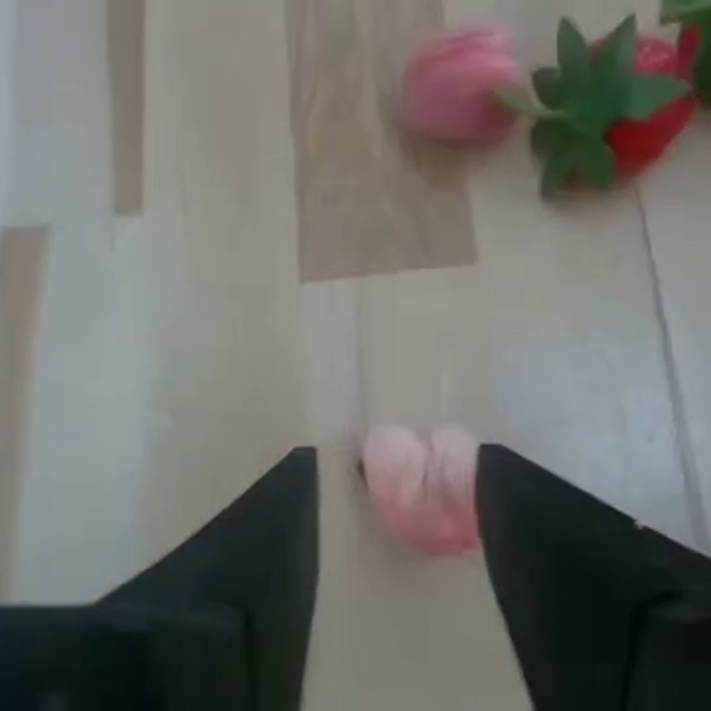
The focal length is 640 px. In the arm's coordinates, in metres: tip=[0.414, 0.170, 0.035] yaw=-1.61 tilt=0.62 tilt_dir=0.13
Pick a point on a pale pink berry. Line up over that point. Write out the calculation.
Pale pink berry: pixel (423, 486)
Going straight down, the gripper lands at: (404, 479)
Error right in the picture ≈ 0.004 m
Error up in the picture ≈ -0.002 m
Picture right, in the arm's axes = (cos(yaw), sin(yaw)) = (cos(-1.61), sin(-1.61)) = (-0.039, -0.999)
Picture up, in the arm's axes = (-sin(yaw), cos(yaw)) = (0.999, -0.039)
Move = error right · picture right + error up · picture up = 0.004 · (-0.039, -0.999) + (-0.002) · (0.999, -0.039) = (-0.002, -0.004) m
Goal = tip + move = (0.414, 0.170) + (-0.002, -0.004) = (0.412, 0.166) m
Distance to move = √((-0.002)² + (-0.004)²) = 0.004 m
Lined up before the move (within 0.02 m)? 0.004 < 0.02, so yes
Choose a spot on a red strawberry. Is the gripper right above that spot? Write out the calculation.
Red strawberry: pixel (629, 115)
Going straight down, the gripper lands at: (404, 479)
Error right in the picture ≈ 0.052 m
Error up in the picture ≈ 0.079 m
Picture right, in the arm's axes = (cos(yaw), sin(yaw)) = (cos(-1.61), sin(-1.61)) = (-0.039, -0.999)
Picture up, in the arm's axes = (-sin(yaw), cos(yaw)) = (0.999, -0.039)
Move = error right · picture right + error up · picture up = 0.052 · (-0.039, -0.999) + 0.079 · (0.999, -0.039) = (0.077, -0.055) m
Goal = tip + move = (0.414, 0.170) + (0.077, -0.055) = (0.491, 0.115) m
Distance to move = √(0.077² + (-0.055)²) = 0.095 m
Lined up (within 0.02 m)? 0.095 ≥ 0.02, so no
